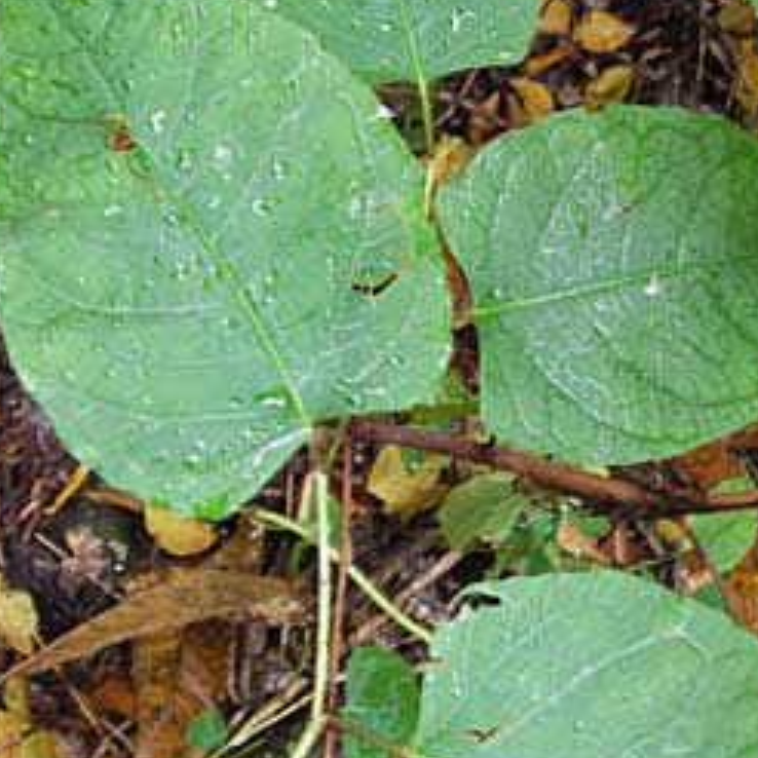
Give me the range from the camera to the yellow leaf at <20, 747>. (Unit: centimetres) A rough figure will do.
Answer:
I'd estimate 77 cm.
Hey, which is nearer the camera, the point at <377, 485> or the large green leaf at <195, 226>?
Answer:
the large green leaf at <195, 226>
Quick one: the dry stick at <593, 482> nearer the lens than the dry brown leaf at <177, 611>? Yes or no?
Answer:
Yes.
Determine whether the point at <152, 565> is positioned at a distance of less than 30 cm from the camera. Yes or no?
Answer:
No.
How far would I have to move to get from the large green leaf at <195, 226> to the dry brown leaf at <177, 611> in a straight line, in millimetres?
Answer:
About 255 mm apart.
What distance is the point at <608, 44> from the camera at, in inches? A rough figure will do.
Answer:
I'd say 35 in.
